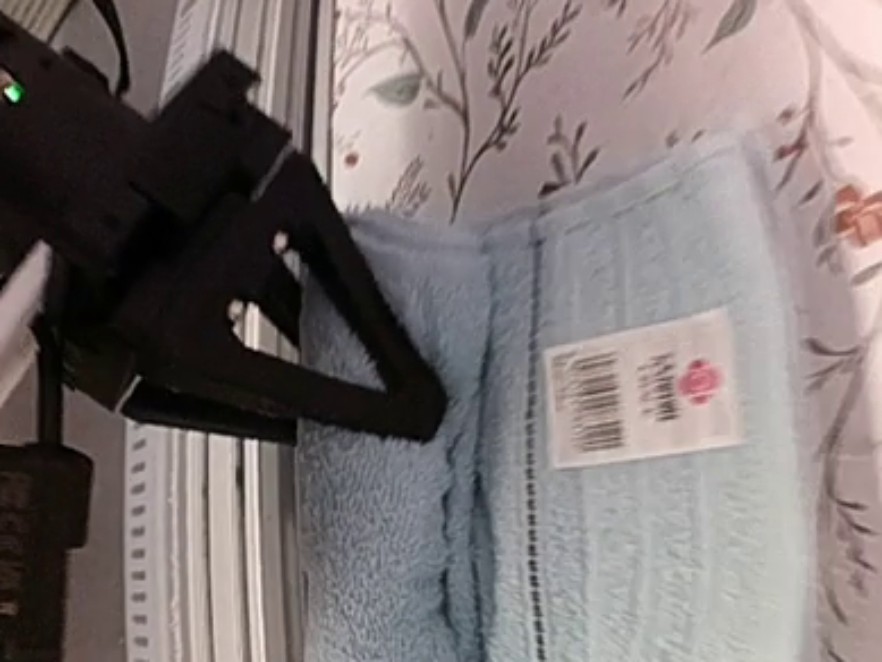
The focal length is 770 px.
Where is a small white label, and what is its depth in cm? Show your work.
Pixel: (645, 393)
Endpoints: (632, 329), (651, 457)
Apparent size = √((651 - 632)² + (457 - 329)²) = 129 px
Physical size ≈ 3.2 cm
Distance from the camera = focal length × physical size / apparent size = 770 × 3.2 / 129 = 19.1 cm
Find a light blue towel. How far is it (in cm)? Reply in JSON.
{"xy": [509, 608], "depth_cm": 19.0}
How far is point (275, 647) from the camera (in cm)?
26.8
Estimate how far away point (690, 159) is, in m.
0.19
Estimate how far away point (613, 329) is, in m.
0.19
